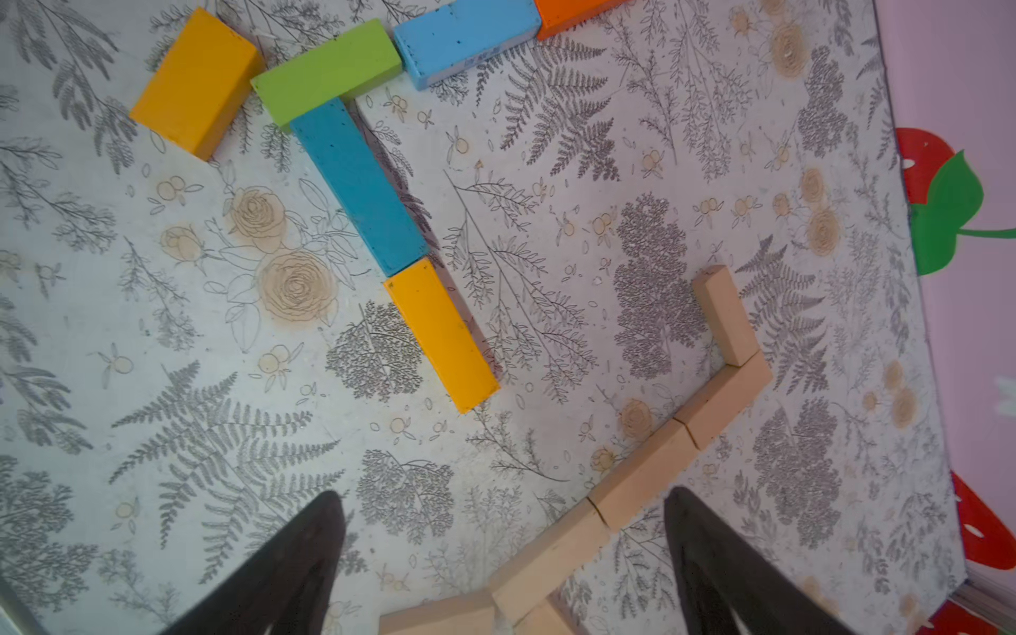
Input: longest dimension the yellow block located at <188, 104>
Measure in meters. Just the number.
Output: 0.059
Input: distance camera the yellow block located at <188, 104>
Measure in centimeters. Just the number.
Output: 17.3
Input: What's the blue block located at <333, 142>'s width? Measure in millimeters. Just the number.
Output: 28
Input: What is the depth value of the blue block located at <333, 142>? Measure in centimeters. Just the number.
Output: 19.4
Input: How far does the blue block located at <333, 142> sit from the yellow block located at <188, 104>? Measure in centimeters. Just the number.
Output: 6.5
